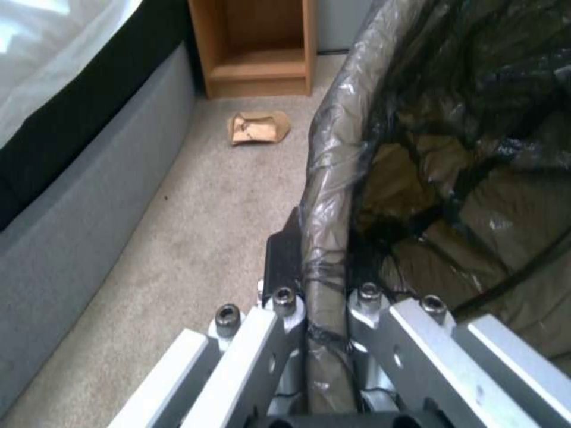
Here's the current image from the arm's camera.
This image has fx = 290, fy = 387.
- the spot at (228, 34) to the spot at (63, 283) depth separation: 739 millimetres
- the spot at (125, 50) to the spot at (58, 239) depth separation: 165 millimetres
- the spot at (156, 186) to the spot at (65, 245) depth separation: 268 millimetres
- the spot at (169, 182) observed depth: 874 millimetres
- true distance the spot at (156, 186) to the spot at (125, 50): 269 millimetres
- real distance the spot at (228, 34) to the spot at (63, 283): 1039 millimetres
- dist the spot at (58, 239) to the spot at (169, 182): 348 millimetres
